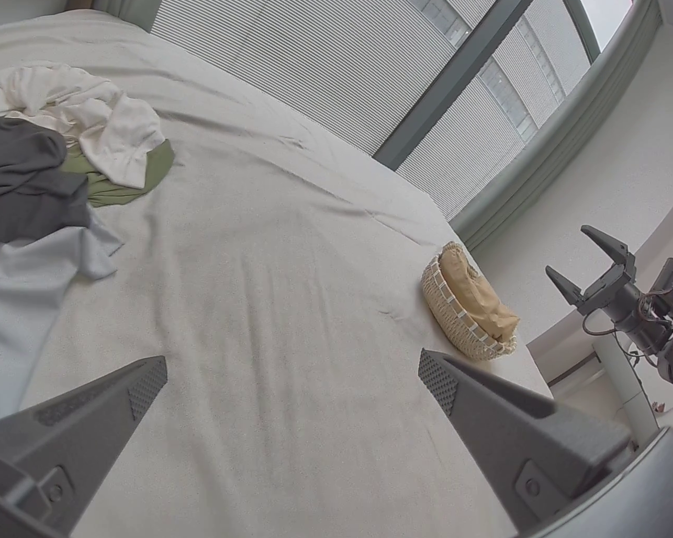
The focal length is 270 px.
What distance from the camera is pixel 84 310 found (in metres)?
0.168

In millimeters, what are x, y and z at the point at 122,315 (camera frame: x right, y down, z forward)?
(-184, 48, 193)

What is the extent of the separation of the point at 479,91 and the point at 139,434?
1744mm

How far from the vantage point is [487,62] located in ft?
3.540

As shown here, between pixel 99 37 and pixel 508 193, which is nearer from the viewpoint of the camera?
pixel 99 37

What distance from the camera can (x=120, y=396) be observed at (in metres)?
0.059

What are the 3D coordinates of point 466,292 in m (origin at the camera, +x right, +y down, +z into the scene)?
(0.250, 0.049, 0.512)

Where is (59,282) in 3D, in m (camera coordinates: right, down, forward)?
(-0.216, 0.021, 0.147)

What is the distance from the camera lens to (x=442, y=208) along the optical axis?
1762 millimetres

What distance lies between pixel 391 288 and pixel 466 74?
4.114 feet

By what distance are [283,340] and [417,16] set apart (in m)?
1.485

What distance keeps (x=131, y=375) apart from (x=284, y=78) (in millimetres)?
1303

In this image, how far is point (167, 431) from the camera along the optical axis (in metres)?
0.170

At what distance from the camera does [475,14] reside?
0.966 meters

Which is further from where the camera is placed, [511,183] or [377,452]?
[511,183]

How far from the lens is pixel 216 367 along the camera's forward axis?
9.14 inches

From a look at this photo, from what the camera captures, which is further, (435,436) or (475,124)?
(475,124)

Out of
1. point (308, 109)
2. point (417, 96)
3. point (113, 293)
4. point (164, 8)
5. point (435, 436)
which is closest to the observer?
point (113, 293)

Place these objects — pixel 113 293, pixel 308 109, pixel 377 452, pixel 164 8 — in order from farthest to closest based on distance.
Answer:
pixel 308 109 → pixel 164 8 → pixel 377 452 → pixel 113 293

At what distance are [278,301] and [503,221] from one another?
1.880 meters

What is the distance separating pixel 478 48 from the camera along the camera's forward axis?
1016 mm

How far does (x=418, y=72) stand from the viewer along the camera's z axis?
1.164 meters

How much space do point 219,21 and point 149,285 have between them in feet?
3.853
